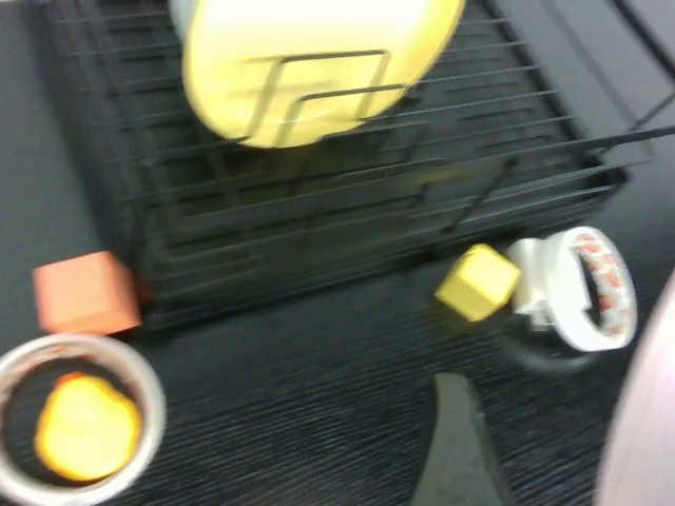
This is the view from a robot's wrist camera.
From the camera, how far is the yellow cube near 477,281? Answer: 469 mm
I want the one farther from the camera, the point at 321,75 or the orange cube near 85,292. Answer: the point at 321,75
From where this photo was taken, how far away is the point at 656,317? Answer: 543 mm
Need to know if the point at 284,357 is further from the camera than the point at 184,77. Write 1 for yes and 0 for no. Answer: 0
